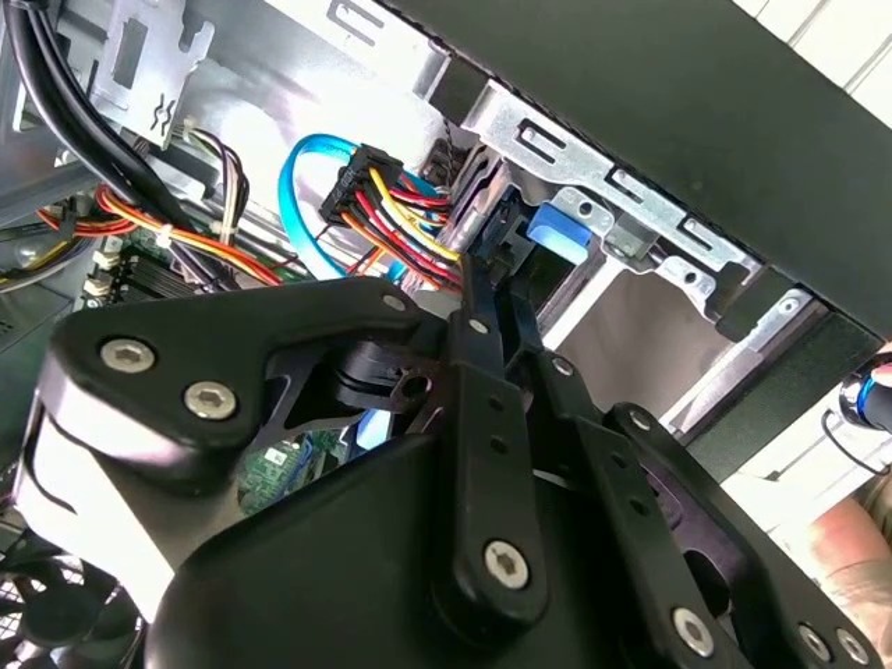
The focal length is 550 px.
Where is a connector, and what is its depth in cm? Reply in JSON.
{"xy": [354, 177], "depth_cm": 15.7}
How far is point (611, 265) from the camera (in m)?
0.15
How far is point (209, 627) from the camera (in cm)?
5.2
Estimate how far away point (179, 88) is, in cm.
22.4
